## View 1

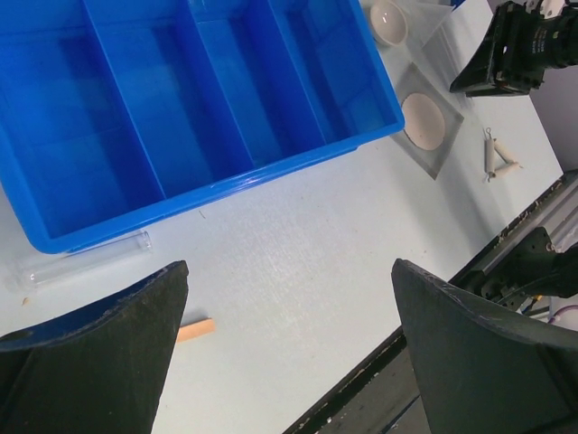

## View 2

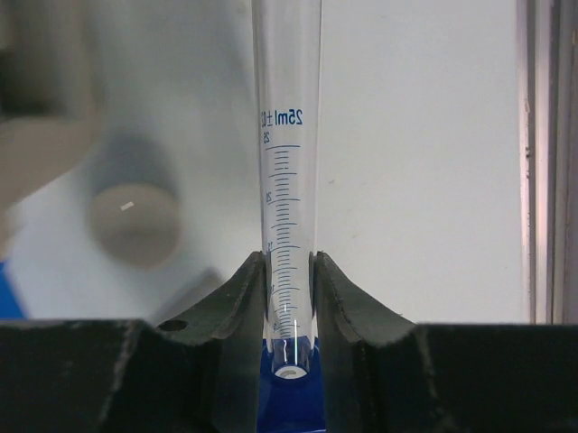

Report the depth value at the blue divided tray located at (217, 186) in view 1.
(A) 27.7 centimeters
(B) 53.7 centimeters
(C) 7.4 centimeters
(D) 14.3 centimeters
A
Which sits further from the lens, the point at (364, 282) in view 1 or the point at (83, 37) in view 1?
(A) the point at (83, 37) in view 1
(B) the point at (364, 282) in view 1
B
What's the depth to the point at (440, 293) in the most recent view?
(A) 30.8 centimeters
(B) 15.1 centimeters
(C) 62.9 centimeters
A
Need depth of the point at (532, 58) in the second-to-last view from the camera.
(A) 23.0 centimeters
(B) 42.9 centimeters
B
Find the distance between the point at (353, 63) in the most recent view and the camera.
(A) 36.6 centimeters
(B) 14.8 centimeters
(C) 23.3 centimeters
C
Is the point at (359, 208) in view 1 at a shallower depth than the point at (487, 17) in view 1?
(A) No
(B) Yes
B
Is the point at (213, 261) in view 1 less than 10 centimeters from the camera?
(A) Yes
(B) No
B
